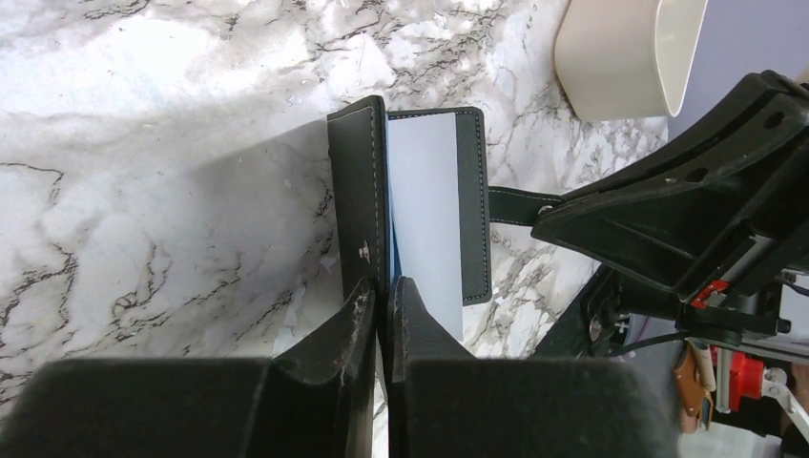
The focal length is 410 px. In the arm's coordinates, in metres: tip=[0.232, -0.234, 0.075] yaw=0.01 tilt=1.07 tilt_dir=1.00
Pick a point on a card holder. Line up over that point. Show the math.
Card holder: pixel (358, 123)
Going straight down, the gripper lands at: (298, 269)
Error right in the picture: about -0.010 m (measured in the arm's xy plane; from this camera angle, the point appears right of the landing spot)
Error up in the picture: about 0.056 m
Picture right, in the arm's axes = (cos(yaw), sin(yaw)) = (cos(0.01), sin(0.01)) = (1.000, 0.010)
Picture up, in the arm's axes = (-sin(yaw), cos(yaw)) = (-0.010, 1.000)
Move = error right * picture right + error up * picture up = -0.010 * (1.000, 0.010) + 0.056 * (-0.010, 1.000) = (-0.011, 0.056) m
Goal = tip + move = (0.232, -0.234) + (-0.011, 0.056) = (0.221, -0.178) m
Distance to move = sqrt((-0.011)^2 + 0.056^2) = 0.057 m
Lined up to begin with (within 0.02 m)? 0.057 >= 0.02, so no
